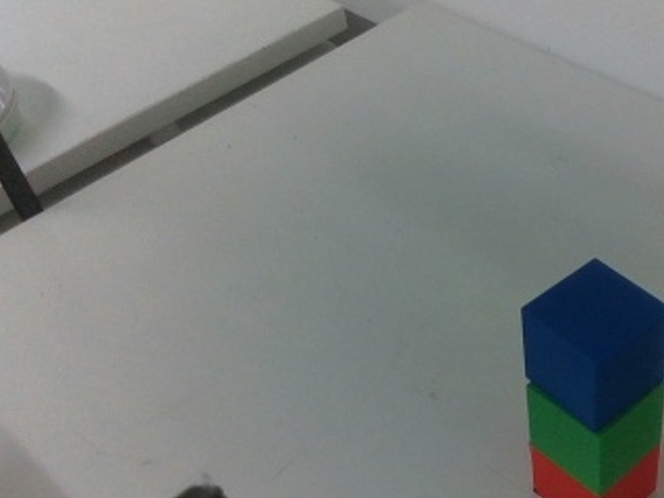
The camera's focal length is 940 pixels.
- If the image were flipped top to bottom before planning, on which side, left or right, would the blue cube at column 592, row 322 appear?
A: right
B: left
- A
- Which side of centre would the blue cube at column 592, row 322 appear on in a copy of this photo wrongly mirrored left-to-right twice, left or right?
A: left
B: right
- B
